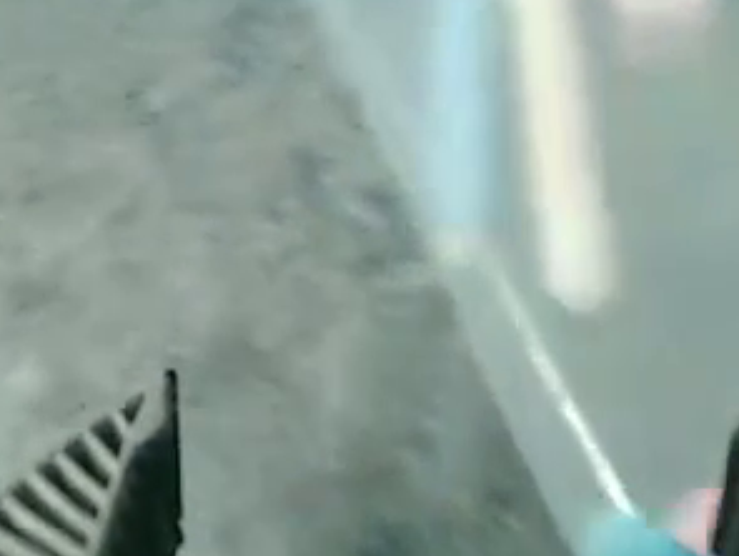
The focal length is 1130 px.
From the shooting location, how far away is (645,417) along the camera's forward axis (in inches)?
7.54

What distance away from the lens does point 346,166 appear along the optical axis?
0.755 feet

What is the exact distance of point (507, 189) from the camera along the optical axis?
8.62 inches

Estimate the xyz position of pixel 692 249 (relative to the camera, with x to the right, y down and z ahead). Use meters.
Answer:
(0.057, -0.005, 0.205)

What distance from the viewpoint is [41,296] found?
0.230 metres

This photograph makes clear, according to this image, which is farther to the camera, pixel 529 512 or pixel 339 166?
pixel 339 166

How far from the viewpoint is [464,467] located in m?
0.193

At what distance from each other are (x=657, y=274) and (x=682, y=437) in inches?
1.19

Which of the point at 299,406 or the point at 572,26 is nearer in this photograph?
the point at 299,406

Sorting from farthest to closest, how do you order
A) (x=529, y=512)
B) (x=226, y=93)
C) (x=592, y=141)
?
(x=226, y=93) > (x=592, y=141) > (x=529, y=512)

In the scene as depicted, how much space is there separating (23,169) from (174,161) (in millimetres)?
37

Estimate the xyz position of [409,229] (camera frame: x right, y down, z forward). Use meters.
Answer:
(0.008, -0.009, 0.219)

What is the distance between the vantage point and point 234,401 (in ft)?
0.682

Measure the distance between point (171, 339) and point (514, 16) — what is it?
10.0 cm

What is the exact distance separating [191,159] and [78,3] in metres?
0.064

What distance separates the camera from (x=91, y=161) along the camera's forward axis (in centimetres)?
24.6

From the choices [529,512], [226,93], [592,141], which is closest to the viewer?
[529,512]

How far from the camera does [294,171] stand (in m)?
0.232

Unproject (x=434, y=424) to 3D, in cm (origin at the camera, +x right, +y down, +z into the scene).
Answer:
(1.1, 2.5, 19.8)

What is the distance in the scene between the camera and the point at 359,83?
240 mm

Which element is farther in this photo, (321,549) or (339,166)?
(339,166)
